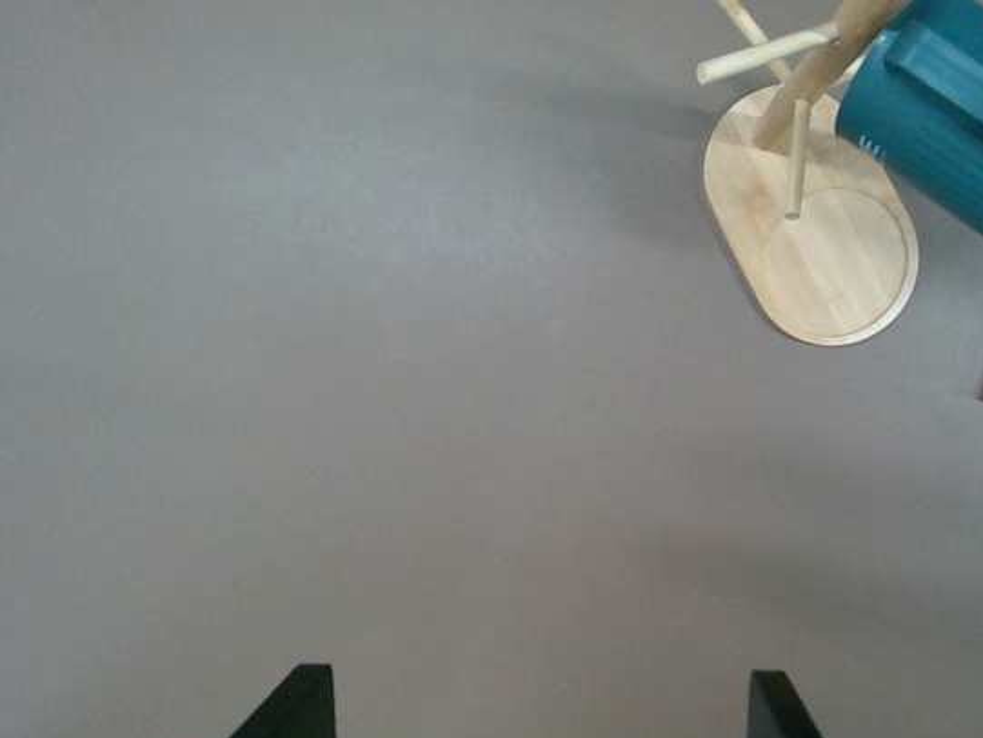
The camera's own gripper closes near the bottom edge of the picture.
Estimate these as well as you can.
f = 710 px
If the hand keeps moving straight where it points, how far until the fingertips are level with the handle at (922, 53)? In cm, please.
16.8
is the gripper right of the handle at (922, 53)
No
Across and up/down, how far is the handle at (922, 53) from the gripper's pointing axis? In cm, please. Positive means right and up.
[16.0, 22.3]
